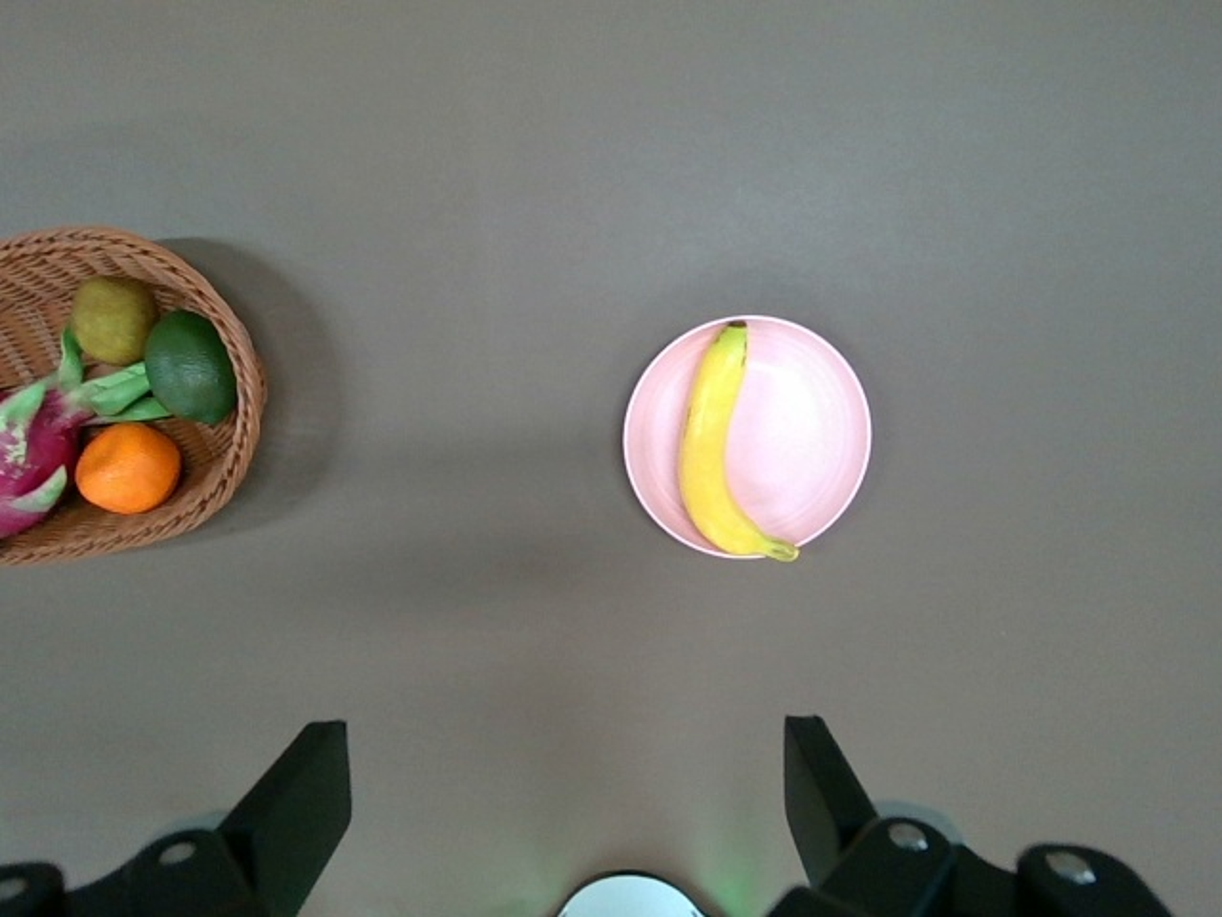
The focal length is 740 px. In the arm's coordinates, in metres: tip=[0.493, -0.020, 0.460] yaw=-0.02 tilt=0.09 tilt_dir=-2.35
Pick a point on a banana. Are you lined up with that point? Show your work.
Banana: at (711, 446)
Spot straight below the gripper: (631, 435)
Error right in the picture: about 0.062 m
Error up in the picture: about -0.006 m
Picture right, in the arm's axes = (cos(yaw), sin(yaw)) = (cos(-0.02), sin(-0.02)) = (1.000, -0.020)
Picture up, in the arm's axes = (-sin(yaw), cos(yaw)) = (0.020, 1.000)
Move = error right * picture right + error up * picture up = 0.062 * (1.000, -0.020) + (-0.006) * (0.020, 1.000) = (0.062, -0.007) m
Goal = tip + move = (0.493, -0.020) + (0.062, -0.007) = (0.555, -0.027) m
Distance to move = sqrt(0.062^2 + (-0.007)^2) = 0.062 m
Lined up (within 0.02 m)? 0.062 >= 0.02, so no
